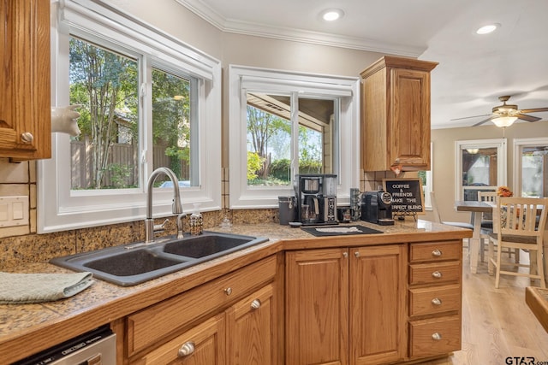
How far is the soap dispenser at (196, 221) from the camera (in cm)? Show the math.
Opposite edges: (196, 203), (196, 235)
True span ≈ 19.4 cm
Span in pixels = 235 - 203 = 32 px
Focal length ≈ 300 px
Distance from the camera = focal length · true span / span in pixels = 300 · 19.4 / 32 = 181.9 cm
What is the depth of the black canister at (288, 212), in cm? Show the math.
Opposite edges: (287, 196), (287, 225)
True span ≈ 21.6 cm
Span in pixels = 225 - 196 = 29 px
Distance from the camera = focal length · true span / span in pixels = 300 · 21.6 / 29 = 223.4 cm
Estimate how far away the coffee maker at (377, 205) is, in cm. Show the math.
Opposite edges: (381, 190), (380, 225)
True span ≈ 26.3 cm
Span in pixels = √((381 - 380)² + (225 - 190)²) = 35 px
Distance from the camera = focal length · true span / span in pixels = 300 · 26.3 / 35 = 225.4 cm
